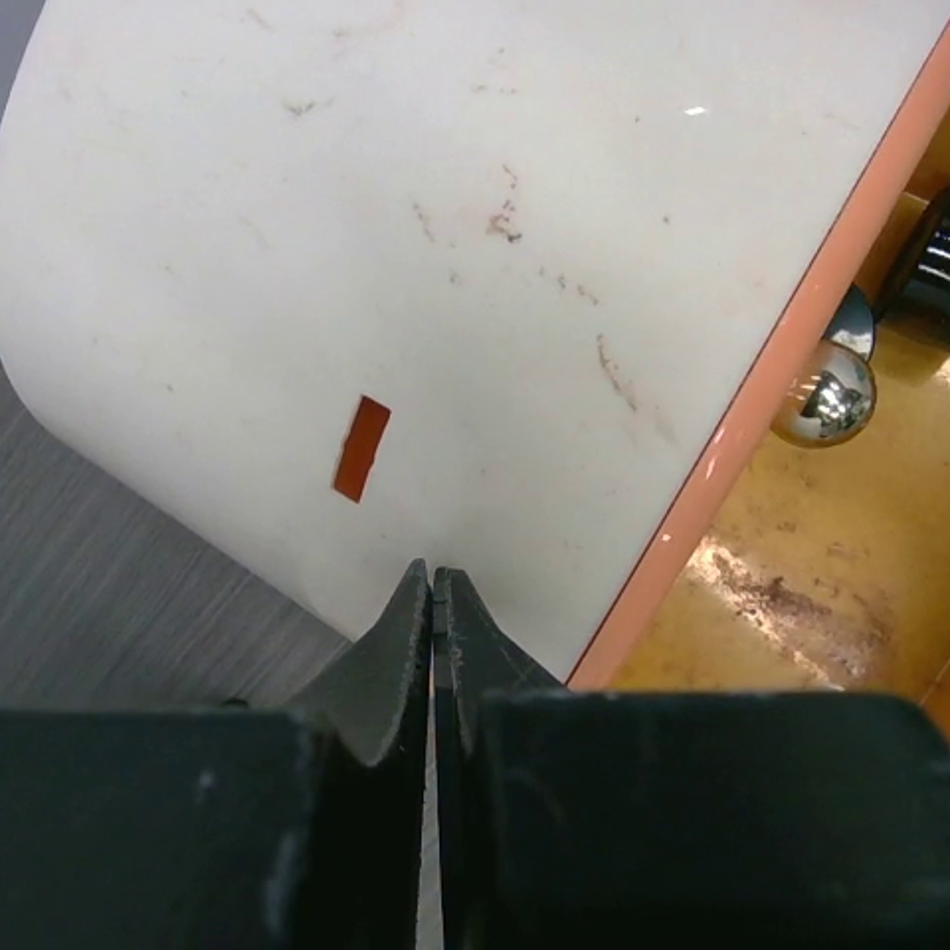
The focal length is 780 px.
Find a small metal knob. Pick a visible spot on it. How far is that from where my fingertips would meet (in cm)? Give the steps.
Where the fingertips would meet: pixel (437, 574), depth ≈ 14.9 cm
Small metal knob: pixel (830, 404), depth ≈ 15.7 cm
Ahead = object depth − fingertip depth = 15.7 − 14.9 = 0.8 cm
Right of the fingertips ≈ 8.0 cm
Down from the fingertips ≈ -3.3 cm
Distance = √(ahead² + right² + down²) = √(0.8² + 8.0² + (-3.3)²) = 8.7 cm
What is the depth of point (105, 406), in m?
0.17
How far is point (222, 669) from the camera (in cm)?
41.8
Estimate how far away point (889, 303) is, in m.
0.24
